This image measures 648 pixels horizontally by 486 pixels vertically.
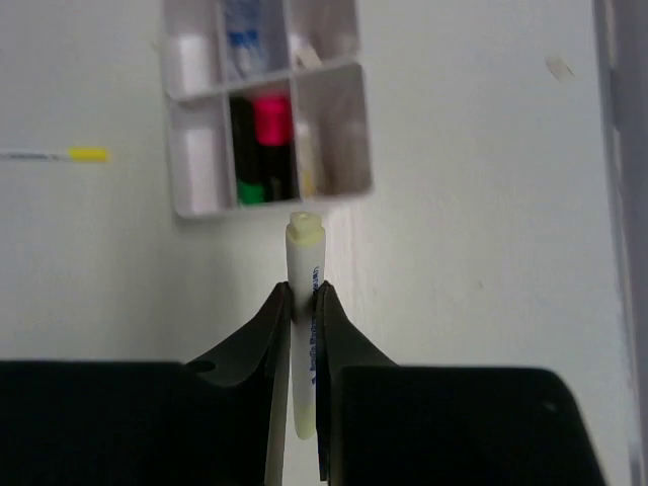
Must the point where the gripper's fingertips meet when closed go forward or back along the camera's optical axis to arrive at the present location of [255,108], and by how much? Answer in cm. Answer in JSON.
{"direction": "forward", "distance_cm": 17.0}

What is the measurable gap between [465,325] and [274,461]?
0.378 m

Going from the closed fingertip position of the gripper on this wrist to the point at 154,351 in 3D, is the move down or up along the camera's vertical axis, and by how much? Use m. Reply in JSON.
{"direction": "down", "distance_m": 0.081}

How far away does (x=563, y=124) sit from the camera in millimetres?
449

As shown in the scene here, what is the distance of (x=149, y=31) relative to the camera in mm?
385

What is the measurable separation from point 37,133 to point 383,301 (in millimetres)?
369

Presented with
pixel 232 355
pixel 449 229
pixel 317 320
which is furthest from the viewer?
pixel 449 229

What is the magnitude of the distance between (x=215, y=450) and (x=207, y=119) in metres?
0.358

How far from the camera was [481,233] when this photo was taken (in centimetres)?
42.9

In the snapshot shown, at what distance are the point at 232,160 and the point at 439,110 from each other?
245mm

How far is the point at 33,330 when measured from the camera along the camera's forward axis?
1.180ft

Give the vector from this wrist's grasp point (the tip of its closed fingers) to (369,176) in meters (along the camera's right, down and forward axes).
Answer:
(0.038, -0.067, 0.128)

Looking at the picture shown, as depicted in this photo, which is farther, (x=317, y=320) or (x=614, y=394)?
(x=614, y=394)

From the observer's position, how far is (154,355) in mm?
374

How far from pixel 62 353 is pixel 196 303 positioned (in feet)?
0.423

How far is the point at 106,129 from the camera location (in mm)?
375

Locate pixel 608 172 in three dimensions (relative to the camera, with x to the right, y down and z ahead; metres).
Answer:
(0.332, -0.089, 0.459)

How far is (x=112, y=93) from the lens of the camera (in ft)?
1.237

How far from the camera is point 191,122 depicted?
1.200 ft

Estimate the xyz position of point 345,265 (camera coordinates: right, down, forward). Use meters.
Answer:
(0.022, 0.017, 0.405)

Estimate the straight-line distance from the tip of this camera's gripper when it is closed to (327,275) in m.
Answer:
0.253

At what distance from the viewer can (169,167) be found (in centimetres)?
38.3

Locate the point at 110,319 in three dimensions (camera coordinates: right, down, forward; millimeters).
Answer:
(-201, 66, 370)

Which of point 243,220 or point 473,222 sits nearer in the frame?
point 243,220

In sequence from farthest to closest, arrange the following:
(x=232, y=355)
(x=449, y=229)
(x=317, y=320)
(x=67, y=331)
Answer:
(x=449, y=229) → (x=67, y=331) → (x=317, y=320) → (x=232, y=355)

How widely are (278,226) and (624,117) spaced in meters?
0.435

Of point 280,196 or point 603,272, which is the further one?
point 603,272
